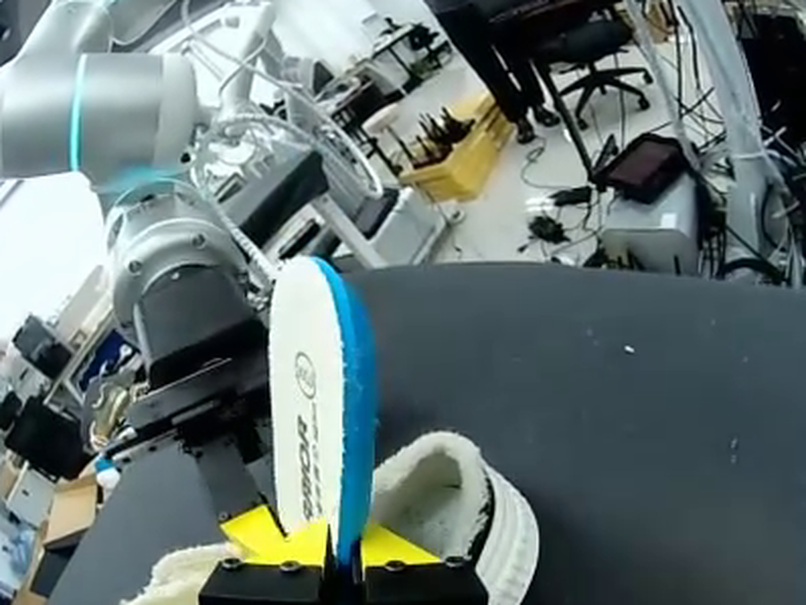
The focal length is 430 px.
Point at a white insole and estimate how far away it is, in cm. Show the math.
Position in the image: (306, 401)
Opposite edges: (317, 257), (328, 532)
Apparent span = sqrt((328 - 317)**2 + (532 - 257)**2) = 275 px
Physical span ~ 7.0 cm
Distance = focal length * physical span / apparent span = 430 * 7.0 / 275 = 10.9 cm
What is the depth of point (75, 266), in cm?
374.3
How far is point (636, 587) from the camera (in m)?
0.12
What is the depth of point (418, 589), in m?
0.08
